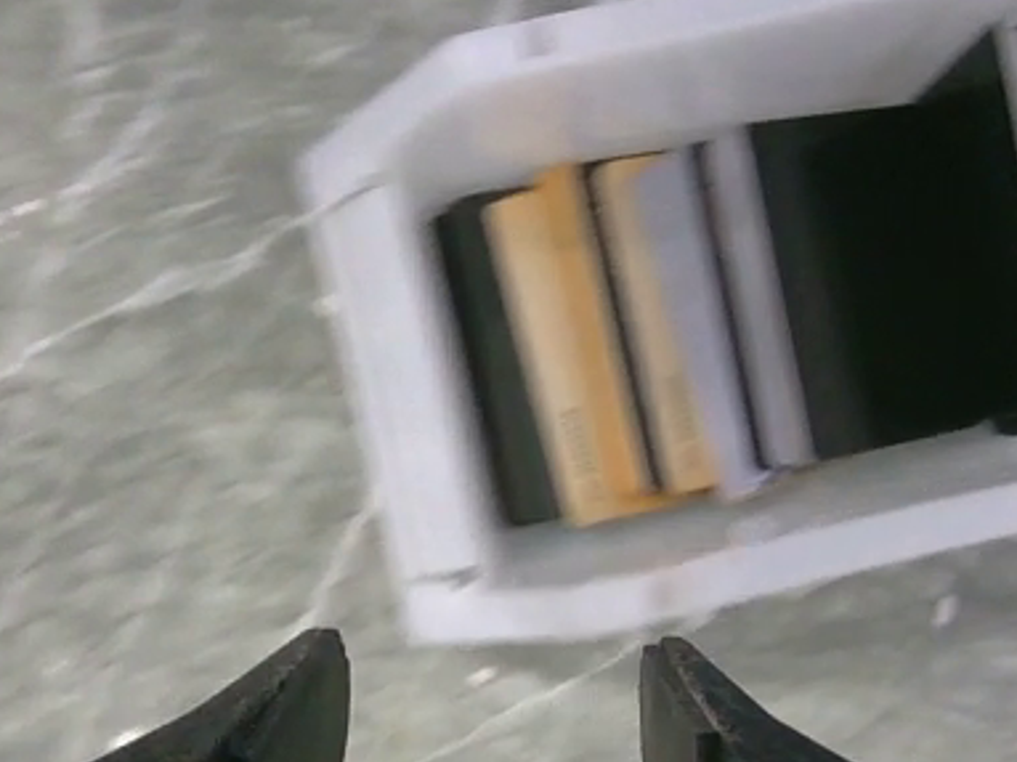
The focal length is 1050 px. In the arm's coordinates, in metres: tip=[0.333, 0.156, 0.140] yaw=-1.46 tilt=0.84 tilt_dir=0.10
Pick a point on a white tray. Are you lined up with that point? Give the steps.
White tray: pixel (726, 43)
Where the gripper would land if lowered vertically: (513, 591)
Gap right in the image: about 0.043 m
Gap up in the image: about 0.114 m
Image right, in the arm's axes = (cos(yaw), sin(yaw)) = (cos(-1.46), sin(-1.46)) = (0.111, -0.994)
Image up, in the arm's axes = (-sin(yaw), cos(yaw)) = (0.994, 0.111)
Move = gap right * image right + gap up * image up = 0.043 * (0.111, -0.994) + 0.114 * (0.994, 0.111) = (0.118, -0.030) m
New position = tip + move = (0.333, 0.156) + (0.118, -0.030) = (0.451, 0.126) m
Length of the move = sqrt(0.118^2 + (-0.030)^2) = 0.122 m
Lined up (within 0.02 m)? 0.122 >= 0.02, so no
